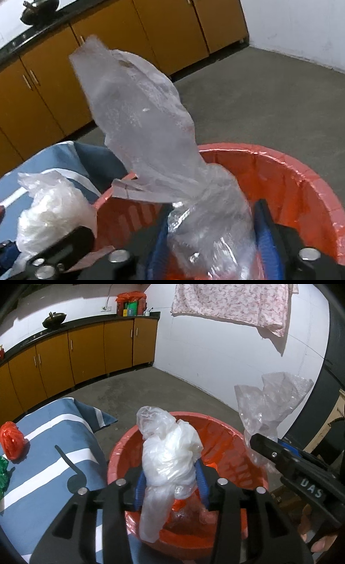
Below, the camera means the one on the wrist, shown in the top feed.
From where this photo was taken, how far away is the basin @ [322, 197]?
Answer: 18.5 centimeters
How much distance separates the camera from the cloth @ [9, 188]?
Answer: 43.3 centimeters
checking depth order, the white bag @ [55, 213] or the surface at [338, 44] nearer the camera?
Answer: the white bag @ [55, 213]
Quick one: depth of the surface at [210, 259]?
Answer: 9.5 centimeters
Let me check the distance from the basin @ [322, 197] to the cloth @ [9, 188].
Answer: 52.7 centimeters
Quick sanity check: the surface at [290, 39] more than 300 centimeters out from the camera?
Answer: no
